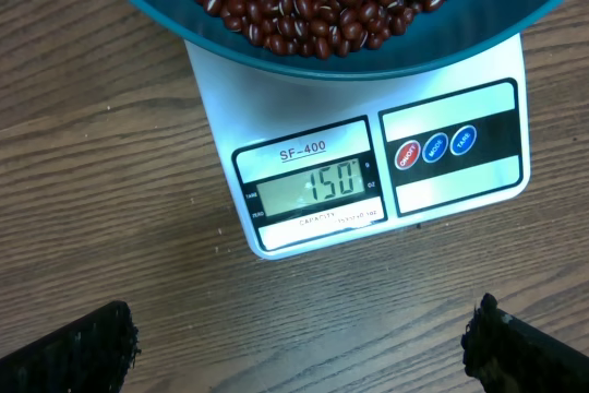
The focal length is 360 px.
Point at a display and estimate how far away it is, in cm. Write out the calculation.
Location: (333, 181)
Edge pixels: (262, 199), (360, 174)
Span in pixels = √((360 − 262)² + (199 − 174)²) = 101 px
Real span ≈ 5.1 cm
Depth = focal length × real span ÷ span in pixels = 360 × 5.1 ÷ 101 = 18.2 cm
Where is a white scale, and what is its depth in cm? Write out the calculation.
Location: (357, 158)
Edge pixels: (218, 151), (528, 144)
Span in pixels = √((528 − 218)² + (151 − 144)²) = 310 px
Real span ≈ 15.5 cm
Depth = focal length × real span ÷ span in pixels = 360 × 15.5 ÷ 310 = 18.0 cm
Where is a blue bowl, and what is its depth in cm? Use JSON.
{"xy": [434, 52], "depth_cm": 9.9}
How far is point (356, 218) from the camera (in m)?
0.186
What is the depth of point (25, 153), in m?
0.188
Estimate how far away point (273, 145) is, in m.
0.172
